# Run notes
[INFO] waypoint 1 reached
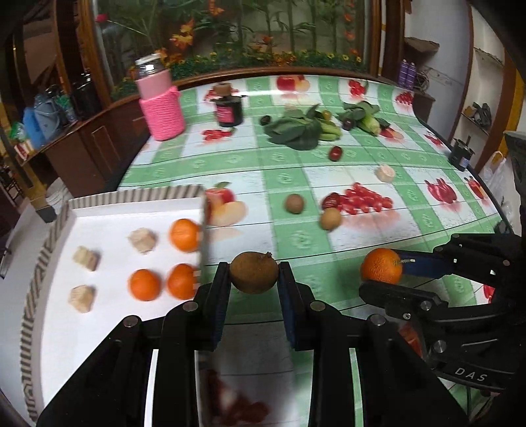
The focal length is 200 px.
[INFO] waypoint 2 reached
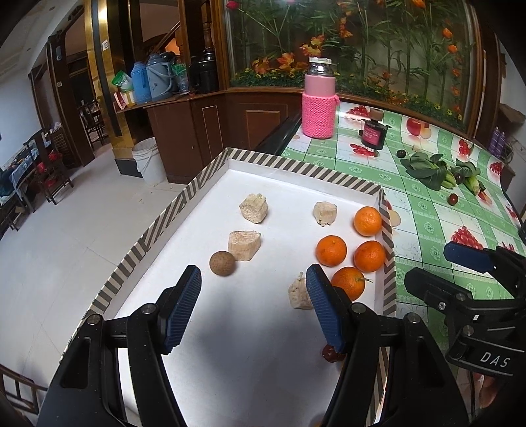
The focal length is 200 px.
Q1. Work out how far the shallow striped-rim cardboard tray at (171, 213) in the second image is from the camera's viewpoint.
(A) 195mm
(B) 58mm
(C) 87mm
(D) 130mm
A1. A

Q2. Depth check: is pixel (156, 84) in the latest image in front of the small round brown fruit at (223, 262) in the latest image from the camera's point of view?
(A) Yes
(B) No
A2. B

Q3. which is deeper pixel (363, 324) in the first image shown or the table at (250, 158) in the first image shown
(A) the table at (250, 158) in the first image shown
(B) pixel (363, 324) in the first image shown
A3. A

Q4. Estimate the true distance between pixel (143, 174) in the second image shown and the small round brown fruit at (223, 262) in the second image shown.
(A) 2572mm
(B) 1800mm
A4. B

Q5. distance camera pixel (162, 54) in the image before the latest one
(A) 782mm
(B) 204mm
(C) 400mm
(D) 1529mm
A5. A

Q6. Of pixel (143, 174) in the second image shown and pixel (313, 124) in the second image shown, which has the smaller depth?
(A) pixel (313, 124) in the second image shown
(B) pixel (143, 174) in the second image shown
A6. A

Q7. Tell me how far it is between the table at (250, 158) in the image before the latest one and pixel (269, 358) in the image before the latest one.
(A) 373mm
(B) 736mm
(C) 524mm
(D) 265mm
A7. D

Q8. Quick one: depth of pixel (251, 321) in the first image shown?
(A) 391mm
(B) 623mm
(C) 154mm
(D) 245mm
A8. C

